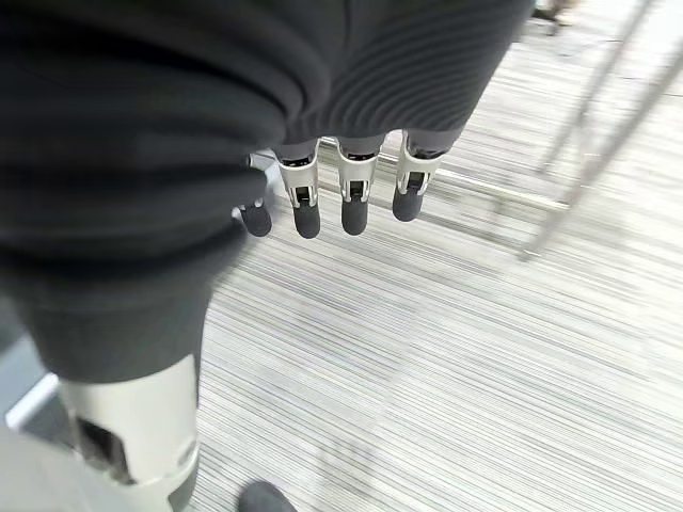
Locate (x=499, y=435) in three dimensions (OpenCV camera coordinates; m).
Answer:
(0.308, 0.284, 0.592)

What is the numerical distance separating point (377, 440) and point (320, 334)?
0.724 feet

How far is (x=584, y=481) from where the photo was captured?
1.800 feet

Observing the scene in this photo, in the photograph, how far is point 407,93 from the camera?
0.238ft

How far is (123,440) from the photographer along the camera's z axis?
0.069 meters

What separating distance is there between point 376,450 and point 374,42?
2.025 ft

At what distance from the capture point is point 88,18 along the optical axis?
0.120 feet

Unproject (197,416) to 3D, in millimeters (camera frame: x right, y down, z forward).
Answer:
(-219, 247, 585)

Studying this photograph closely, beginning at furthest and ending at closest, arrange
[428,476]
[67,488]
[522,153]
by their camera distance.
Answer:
1. [522,153]
2. [428,476]
3. [67,488]

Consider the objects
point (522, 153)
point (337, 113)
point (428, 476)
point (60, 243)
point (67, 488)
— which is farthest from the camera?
point (522, 153)

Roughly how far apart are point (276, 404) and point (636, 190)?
1.178 m

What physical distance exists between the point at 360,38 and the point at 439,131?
0.039 meters

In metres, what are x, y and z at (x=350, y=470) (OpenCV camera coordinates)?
(0.042, 0.320, 0.548)

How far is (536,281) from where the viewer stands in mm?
807

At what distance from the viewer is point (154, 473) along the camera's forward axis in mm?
79

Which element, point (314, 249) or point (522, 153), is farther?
point (522, 153)

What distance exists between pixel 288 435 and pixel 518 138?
124.3 centimetres

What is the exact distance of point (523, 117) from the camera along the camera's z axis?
1289 millimetres

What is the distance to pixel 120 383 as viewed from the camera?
6.1cm

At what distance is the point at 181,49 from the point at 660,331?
101.5 cm

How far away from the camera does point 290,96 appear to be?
60 millimetres

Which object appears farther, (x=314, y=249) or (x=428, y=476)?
(x=314, y=249)

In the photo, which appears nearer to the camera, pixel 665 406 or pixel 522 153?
pixel 665 406
